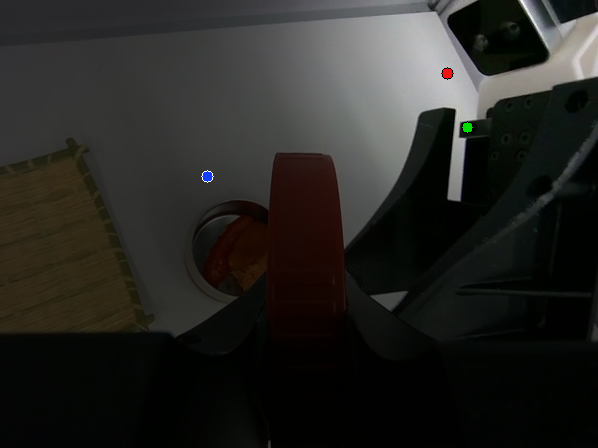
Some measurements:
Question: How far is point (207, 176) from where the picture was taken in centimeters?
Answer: 45.5 centimeters

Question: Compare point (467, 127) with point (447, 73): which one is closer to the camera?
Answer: Point (467, 127)

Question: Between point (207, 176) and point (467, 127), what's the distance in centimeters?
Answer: 33.2 centimeters

